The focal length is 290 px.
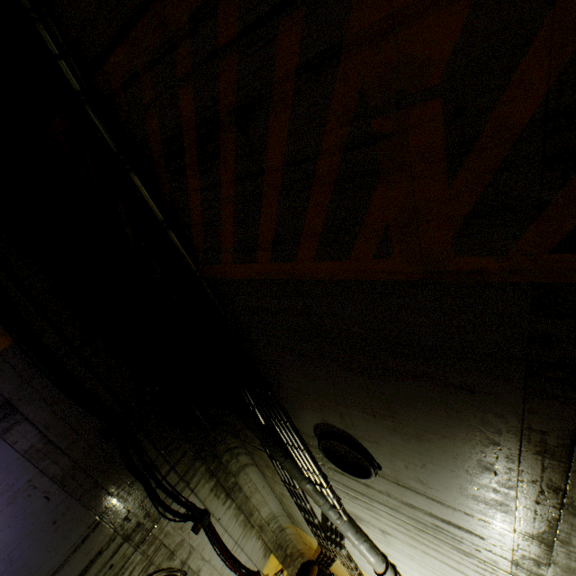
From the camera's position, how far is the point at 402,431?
9.59ft

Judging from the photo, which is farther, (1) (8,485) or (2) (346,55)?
(1) (8,485)

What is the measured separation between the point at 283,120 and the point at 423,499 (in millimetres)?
4261

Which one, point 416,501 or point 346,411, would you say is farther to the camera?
point 416,501

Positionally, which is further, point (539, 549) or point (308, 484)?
point (308, 484)

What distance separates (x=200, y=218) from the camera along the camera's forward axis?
280cm

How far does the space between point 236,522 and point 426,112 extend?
829 cm

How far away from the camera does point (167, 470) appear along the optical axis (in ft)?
17.1

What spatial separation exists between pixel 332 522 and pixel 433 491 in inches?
98.4

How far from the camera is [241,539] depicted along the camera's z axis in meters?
6.73

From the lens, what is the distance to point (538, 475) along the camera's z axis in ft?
7.51

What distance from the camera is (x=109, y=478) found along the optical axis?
4.43 m

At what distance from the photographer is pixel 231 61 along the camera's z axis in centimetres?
180

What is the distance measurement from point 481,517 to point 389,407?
1597 mm

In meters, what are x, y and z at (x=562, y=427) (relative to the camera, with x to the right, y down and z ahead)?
(1.86, 0.95, 1.96)

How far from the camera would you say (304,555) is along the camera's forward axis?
862 centimetres

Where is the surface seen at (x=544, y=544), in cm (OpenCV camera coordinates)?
(241, 242, 271)

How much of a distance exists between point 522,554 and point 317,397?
2.57 metres

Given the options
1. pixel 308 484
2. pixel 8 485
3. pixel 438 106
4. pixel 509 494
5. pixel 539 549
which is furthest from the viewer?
pixel 308 484

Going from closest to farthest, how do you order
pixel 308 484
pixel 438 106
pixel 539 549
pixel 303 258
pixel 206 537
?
pixel 438 106
pixel 303 258
pixel 539 549
pixel 308 484
pixel 206 537

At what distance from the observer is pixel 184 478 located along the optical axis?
547 centimetres

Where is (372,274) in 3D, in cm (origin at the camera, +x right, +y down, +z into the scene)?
(61, -10, 210)

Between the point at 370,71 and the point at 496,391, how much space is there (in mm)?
2220
